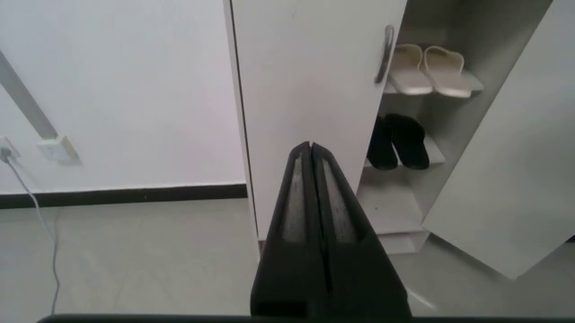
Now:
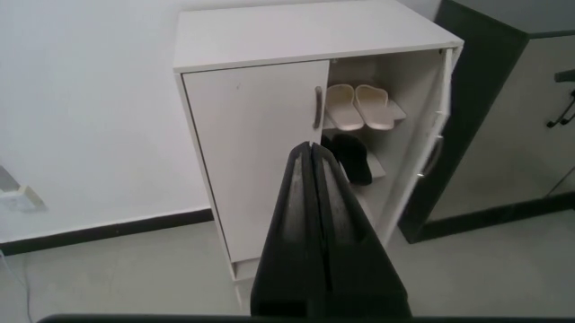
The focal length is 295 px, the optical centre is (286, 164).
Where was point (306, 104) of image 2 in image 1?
[372, 48]
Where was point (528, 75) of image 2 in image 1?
out of view
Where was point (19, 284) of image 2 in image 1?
[49, 236]
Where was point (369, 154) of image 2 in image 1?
[427, 137]
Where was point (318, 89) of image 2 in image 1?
[389, 30]
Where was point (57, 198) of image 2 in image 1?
[90, 153]
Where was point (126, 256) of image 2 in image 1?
[151, 222]
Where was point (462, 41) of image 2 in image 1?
out of view
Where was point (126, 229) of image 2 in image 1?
[154, 195]
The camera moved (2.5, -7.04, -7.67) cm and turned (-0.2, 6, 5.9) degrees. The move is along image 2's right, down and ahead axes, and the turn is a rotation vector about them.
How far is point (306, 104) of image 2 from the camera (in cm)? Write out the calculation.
Same point in image 1: (372, 48)
Lens distortion: small
With the camera's turn undone = (372, 48) rotated by (0.2, -6, -5.9) degrees = (327, 43)
Disparity in y = 43 - 104 = -61 px
Pixels from centre = 43 - 164 = -121 px
Depth = (focal length * move down - pixels from centre * move ahead) / disparity = (295 * (-7.04) - (-121) * (-7.67)) / (-61) = (-2076.8 - 928.07) / (-61) = -3004.87 / (-61) = 49.3 cm
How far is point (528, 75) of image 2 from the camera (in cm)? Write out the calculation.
Same point in image 1: out of view, so can't triangulate
Estimated depth ~ 56.8 cm
